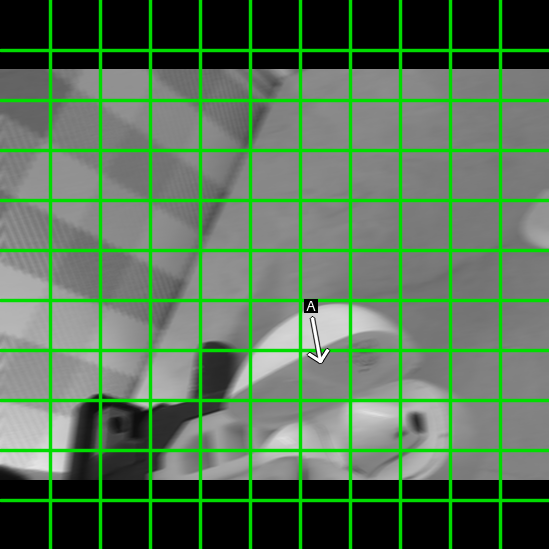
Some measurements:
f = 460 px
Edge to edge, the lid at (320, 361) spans 0.9 inches.
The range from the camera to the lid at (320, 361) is 3.6 inches.
